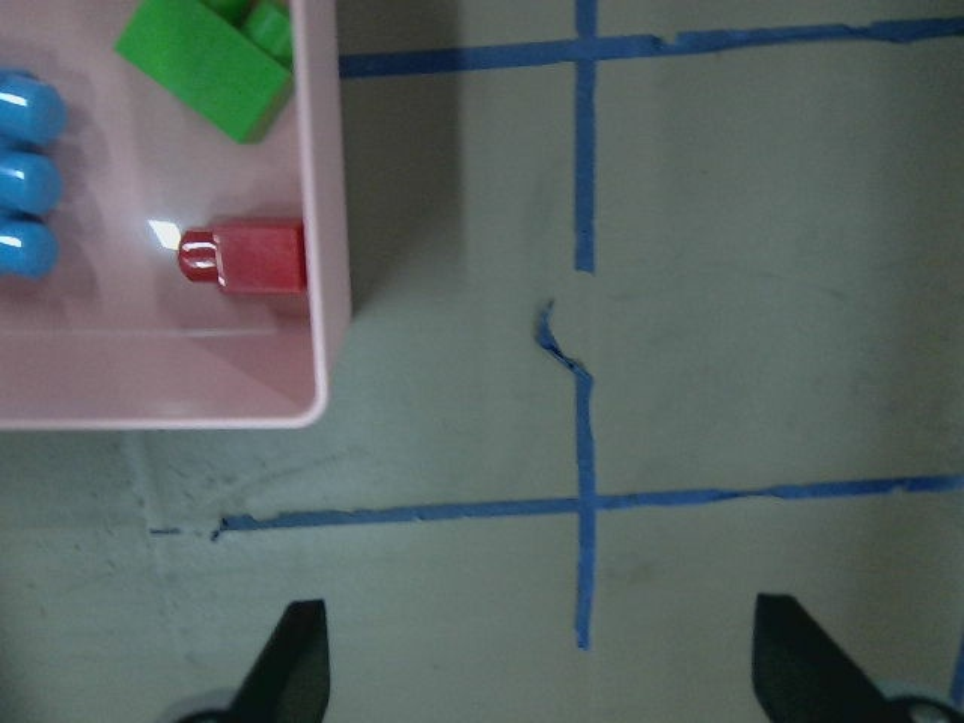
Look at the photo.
What translation, sideways and vertical only, points the jaws at the red block, in millimetres? Tell me briefly.
Translate 120 mm to the left and 88 mm up.
Project the fingertip-to-red block vector onto the approach axis: how long is it, in millimetres? Tell me briefly.
167 mm in the pointing direction.
